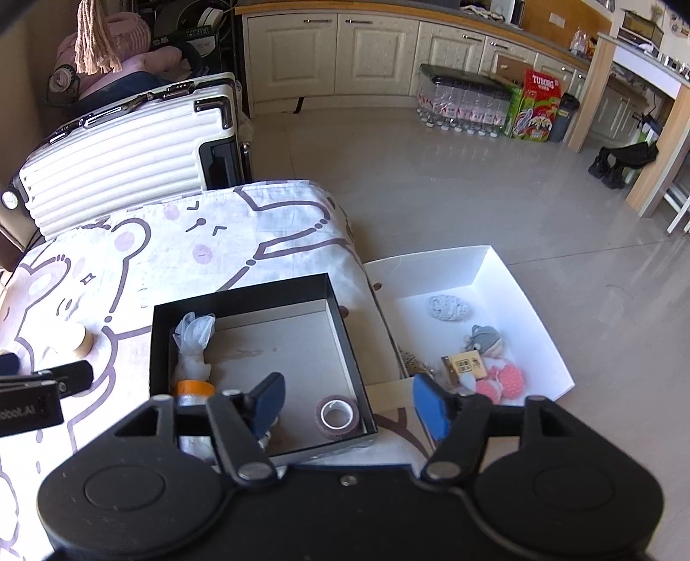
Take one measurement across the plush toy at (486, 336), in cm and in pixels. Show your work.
True size ≈ 5.1 cm
Edges: (480, 354), (490, 326)
Size in the image = √((490 − 480)² + (354 − 326)²) = 30 px
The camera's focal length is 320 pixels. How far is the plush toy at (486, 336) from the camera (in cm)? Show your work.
Depth = focal length × true size ÷ size in the image = 320 × 5.1 ÷ 30 = 54.4 cm
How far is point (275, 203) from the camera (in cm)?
50.2
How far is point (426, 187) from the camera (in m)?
0.872
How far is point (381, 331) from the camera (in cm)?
39.7
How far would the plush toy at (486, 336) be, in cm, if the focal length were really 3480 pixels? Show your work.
Depth = focal length × true size ÷ size in the image = 3480 × 5.1 ÷ 30 = 591.6 cm
